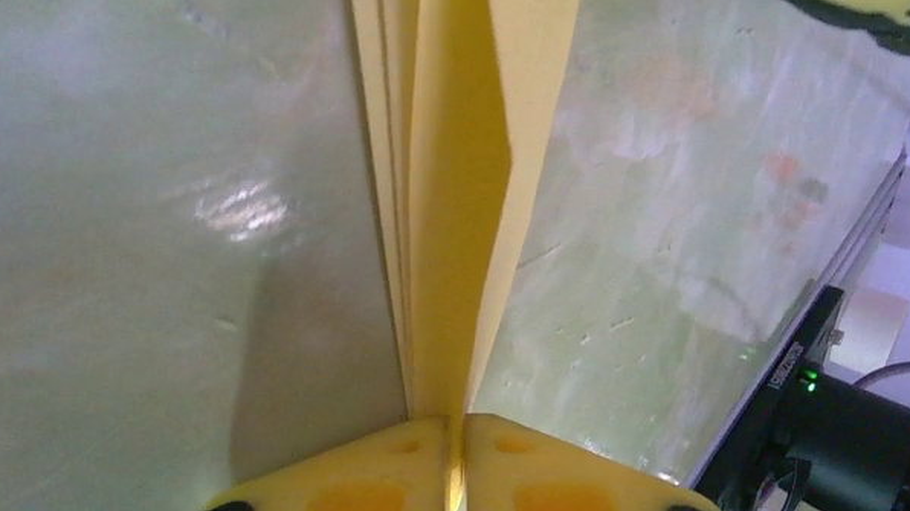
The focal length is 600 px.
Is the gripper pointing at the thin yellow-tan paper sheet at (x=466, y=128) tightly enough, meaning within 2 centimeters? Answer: no
